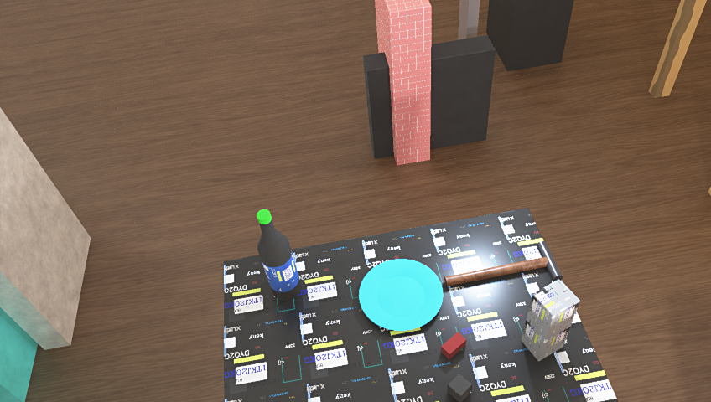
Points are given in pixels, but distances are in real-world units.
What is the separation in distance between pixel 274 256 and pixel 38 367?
1572mm

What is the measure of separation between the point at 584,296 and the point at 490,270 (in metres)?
1.07

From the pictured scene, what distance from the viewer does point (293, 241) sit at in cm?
268.8

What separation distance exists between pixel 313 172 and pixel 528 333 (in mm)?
1796

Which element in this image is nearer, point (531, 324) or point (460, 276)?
point (531, 324)

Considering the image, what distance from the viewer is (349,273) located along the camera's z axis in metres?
1.56

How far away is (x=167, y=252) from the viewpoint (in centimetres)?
271.1

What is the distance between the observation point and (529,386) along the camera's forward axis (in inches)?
51.79

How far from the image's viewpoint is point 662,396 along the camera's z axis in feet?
6.85

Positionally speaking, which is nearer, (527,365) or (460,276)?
(527,365)

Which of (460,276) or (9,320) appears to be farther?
(9,320)

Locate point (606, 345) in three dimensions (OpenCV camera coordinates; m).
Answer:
(0.946, 0.545, 2.230)

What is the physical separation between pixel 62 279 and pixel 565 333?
80.09 inches

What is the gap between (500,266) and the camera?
150.0 centimetres

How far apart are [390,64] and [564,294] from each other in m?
1.55

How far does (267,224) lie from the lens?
1326mm

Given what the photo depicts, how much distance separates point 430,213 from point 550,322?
1517 millimetres

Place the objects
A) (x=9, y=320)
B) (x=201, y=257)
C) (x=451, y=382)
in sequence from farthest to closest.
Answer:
(x=201, y=257), (x=9, y=320), (x=451, y=382)

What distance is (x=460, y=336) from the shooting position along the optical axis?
1.38 metres

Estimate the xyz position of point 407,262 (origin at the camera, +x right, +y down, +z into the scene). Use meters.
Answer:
(0.137, 0.161, 1.544)

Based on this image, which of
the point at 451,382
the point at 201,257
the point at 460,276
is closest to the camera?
the point at 451,382

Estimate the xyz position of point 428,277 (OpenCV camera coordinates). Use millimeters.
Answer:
(187, 196, 1511)

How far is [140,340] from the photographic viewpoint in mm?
2421
